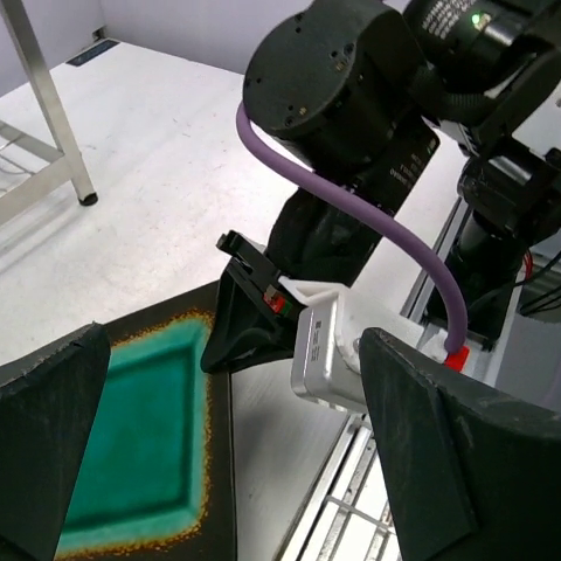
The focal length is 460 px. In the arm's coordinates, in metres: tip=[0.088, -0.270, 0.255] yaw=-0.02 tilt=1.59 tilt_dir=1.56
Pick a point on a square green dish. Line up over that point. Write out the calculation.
Square green dish: at (154, 487)
Spot straight below the gripper: (237, 484)
Offset right in the image ≈ -0.054 m
Offset up in the image ≈ 0.006 m
Image right, in the arm's axes = (cos(yaw), sin(yaw)) = (cos(-0.02), sin(-0.02)) = (1.000, -0.020)
Image up, in the arm's axes = (-sin(yaw), cos(yaw)) = (0.020, 1.000)
Move = offset right · image right + offset up · image up = -0.054 · (1.000, -0.020) + 0.006 · (0.020, 1.000) = (-0.054, 0.007) m
New position = tip + move = (0.088, -0.270) + (-0.054, 0.007) = (0.034, -0.263) m
Distance to move = √((-0.054)² + 0.007²) = 0.054 m
Lined up already (within 0.02 m)? 0.054 ≥ 0.02, so no
